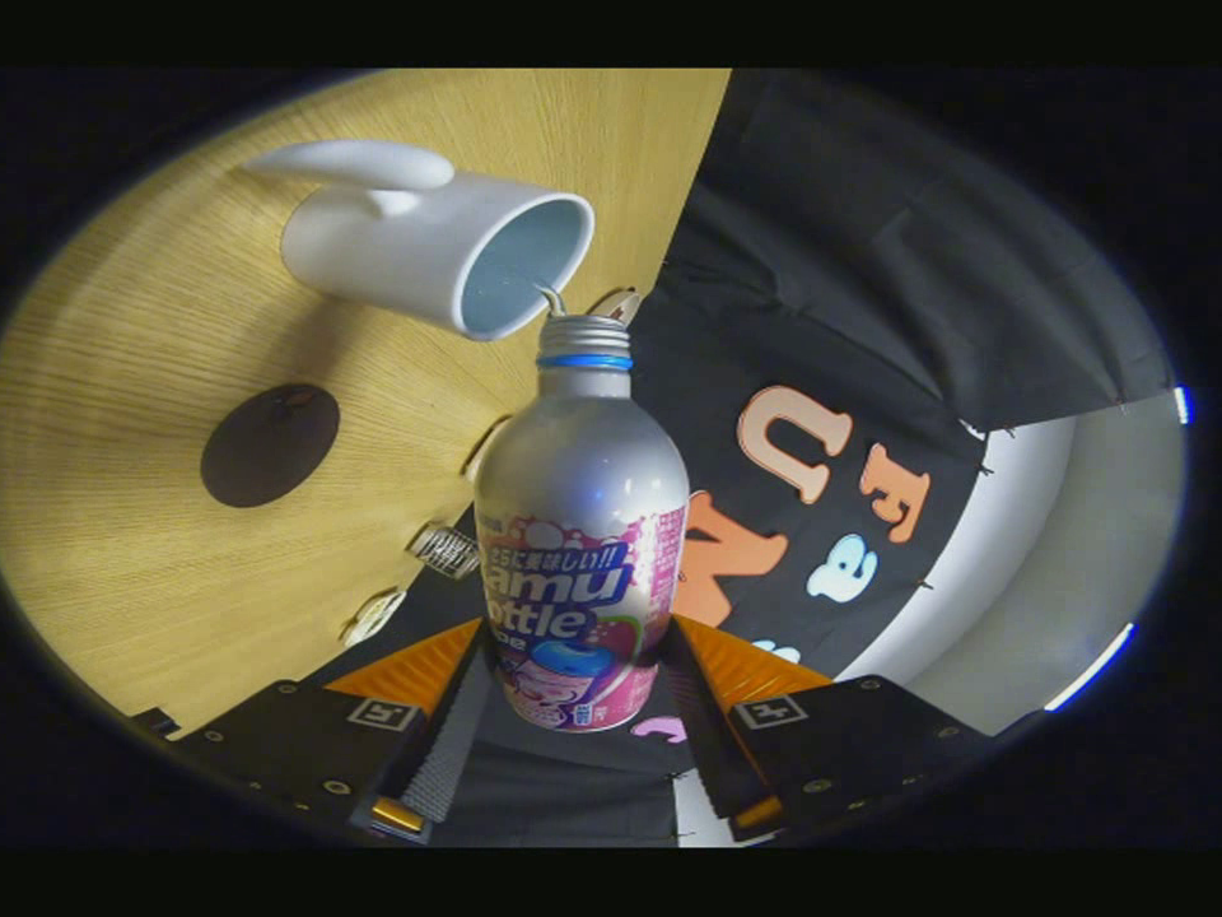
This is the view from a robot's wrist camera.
Is the width of the bottle above 20 millimeters?
Answer:
Yes.
